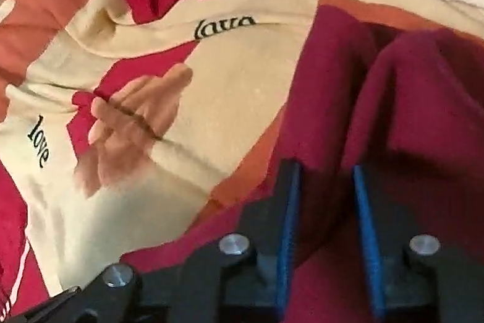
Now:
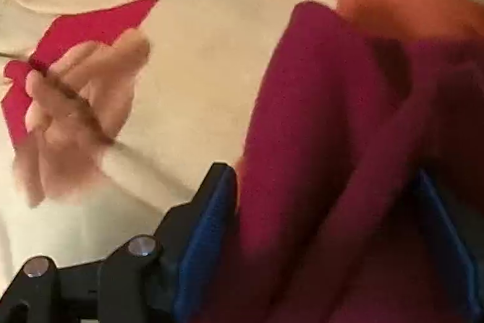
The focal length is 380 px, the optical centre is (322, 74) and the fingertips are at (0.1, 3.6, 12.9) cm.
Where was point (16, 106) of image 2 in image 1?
[81, 126]
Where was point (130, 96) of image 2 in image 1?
[176, 106]
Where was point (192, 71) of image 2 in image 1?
[223, 89]
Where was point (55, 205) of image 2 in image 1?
[110, 193]
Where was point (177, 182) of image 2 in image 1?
[209, 165]
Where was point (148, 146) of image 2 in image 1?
[188, 141]
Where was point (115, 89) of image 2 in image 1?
[164, 104]
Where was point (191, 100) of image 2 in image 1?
[221, 109]
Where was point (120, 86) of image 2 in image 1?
[168, 101]
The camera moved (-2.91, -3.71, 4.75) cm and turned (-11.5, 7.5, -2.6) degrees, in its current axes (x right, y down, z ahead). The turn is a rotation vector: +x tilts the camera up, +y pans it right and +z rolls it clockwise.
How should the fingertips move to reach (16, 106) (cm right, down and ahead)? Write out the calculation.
Match in image 1: (81, 126)
Lens distortion: noticeable, but triangulation still works here
Corrected for the turn = (81, 126) rotated by (11.5, -7.5, 2.6) degrees = (5, 37)
Parallax in y = 37 − 106 = -69 px
Pixels from centre = 37 − 74 = -37 px
Depth = (focal length × move down − pixels from centre × move ahead) ÷ parallax = (380 × (-3.71) − (-37) × 4.75) ÷ (-69) = (-1409.8 − (-175.75)) ÷ (-69) = -1234.05 ÷ (-69) = 17.9 cm
Right of the camera ≈ -19.1 cm
Down from the camera ≈ 2.0 cm
From the fingertips = (right, down, depth) − fingertips = (-19.1, 2.0, 17.9) − (0.1, 3.6, 12.9) = (-19.2, -1.6, 5.0) cm
Would the fingertips close on that exact spot? no
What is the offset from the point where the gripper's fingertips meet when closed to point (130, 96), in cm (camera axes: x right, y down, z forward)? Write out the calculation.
Match in image 1: (176, 106)
Lens distortion: noticeable, but triangulation still works here
Corrected for the turn = (176, 106) rotated by (11.5, -7.5, 2.6) degrees = (115, 21)
Parallax in y = 21 − 96 = -75 px
Pixels from centre = 21 − 74 = -53 px
Depth = (focal length × move down − pixels from centre × move ahead) ÷ parallax = (380 × (-3.71) − (-53) × 4.75) ÷ (-75) = (-1409.8 − (-251.75)) ÷ (-75) = -1158.05 ÷ (-75) = 15.4 cm
Right of the camera ≈ -8.5 cm
Down from the camera ≈ 1.0 cm
From the fingertips = (right, down, depth) − fingertips = (-8.5, 1.0, 15.4) − (0.1, 3.6, 12.9) = (-8.6, -2.6, 2.5) cm
Would the fingertips close on that exact spot? no
